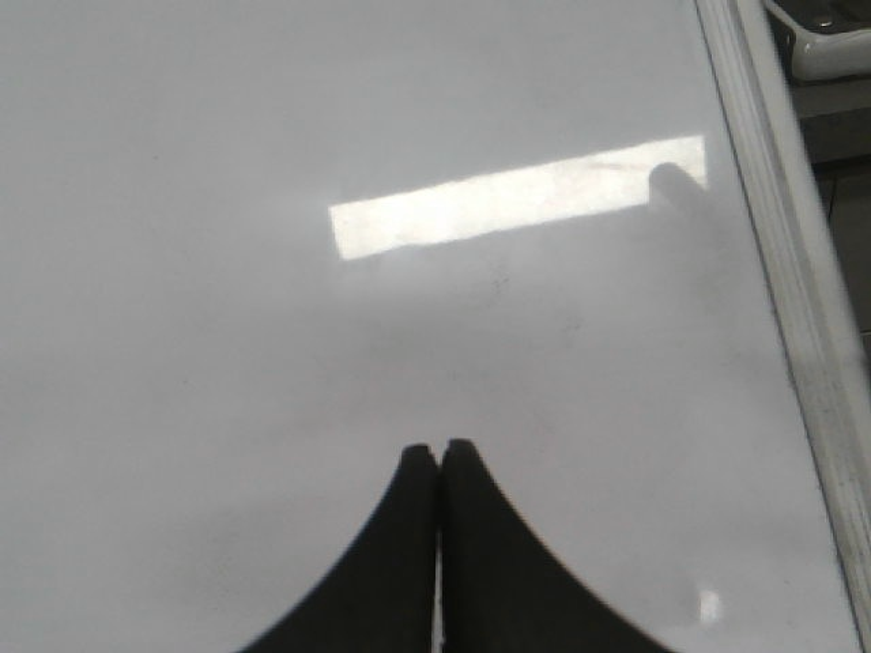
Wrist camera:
- Along the approach axis only, how far from the fingertips to the board located at (272, 163) in inches? Answer in a sentence.
- The along-axis distance from the fingertips to the board located at (272, 163) works out to 5.5 inches.
- As the gripper's camera sees it, which way, up or down, to aim at the board located at (272, 163)? Answer in a sentence.
- Aiming the end effector at the board located at (272, 163) requires, in the camera image, a move up.
- Does reaching the board located at (272, 163) mean moving the hand left or right? Answer in a sentence.
- In the photo, the board located at (272, 163) is found to the left of the gripper.
